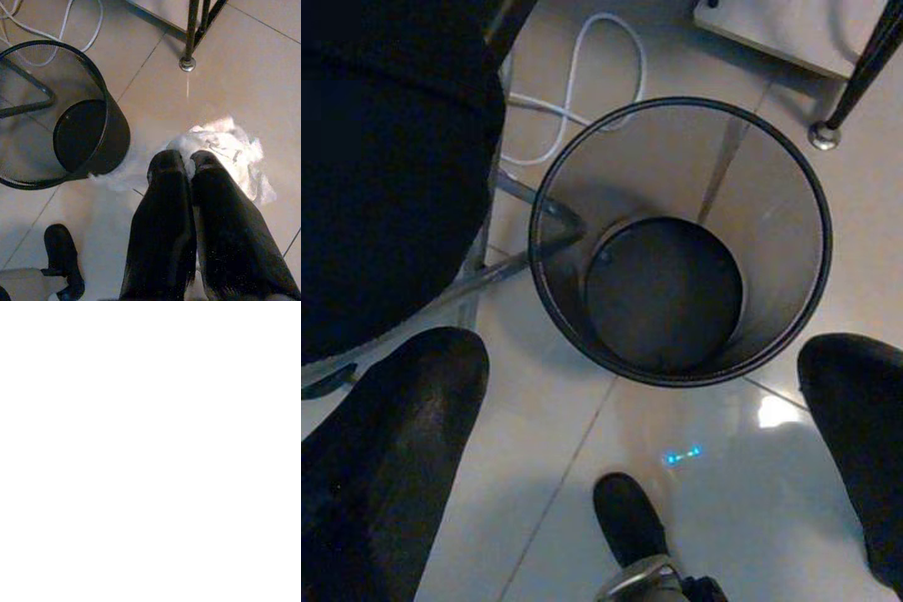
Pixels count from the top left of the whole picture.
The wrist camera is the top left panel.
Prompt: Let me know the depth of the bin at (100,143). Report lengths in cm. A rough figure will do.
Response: Estimated at 43 cm.

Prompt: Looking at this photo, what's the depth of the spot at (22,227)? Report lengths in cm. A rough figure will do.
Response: Looks like 70 cm.

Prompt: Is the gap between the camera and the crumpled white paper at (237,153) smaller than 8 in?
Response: Yes.

